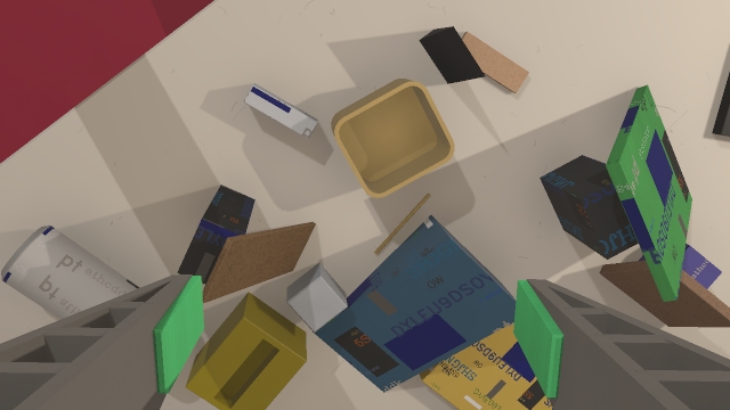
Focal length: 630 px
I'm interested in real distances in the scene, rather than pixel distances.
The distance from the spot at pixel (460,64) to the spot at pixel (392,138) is 8 centimeters.
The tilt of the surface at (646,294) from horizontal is 62 deg.
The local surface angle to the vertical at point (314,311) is 90 deg.
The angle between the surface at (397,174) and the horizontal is 89 deg.
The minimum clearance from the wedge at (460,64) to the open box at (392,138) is 2 centimeters.
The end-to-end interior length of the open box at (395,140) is 7 centimeters.
